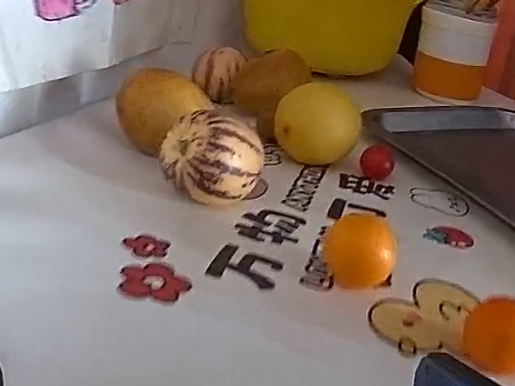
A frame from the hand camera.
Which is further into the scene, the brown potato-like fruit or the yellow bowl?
The yellow bowl.

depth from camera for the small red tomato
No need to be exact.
Approximately 399 mm.

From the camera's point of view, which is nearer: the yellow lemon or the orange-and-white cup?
The yellow lemon.

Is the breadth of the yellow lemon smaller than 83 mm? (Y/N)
Y.

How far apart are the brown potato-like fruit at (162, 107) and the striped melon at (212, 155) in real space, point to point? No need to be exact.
Approximately 67 mm.

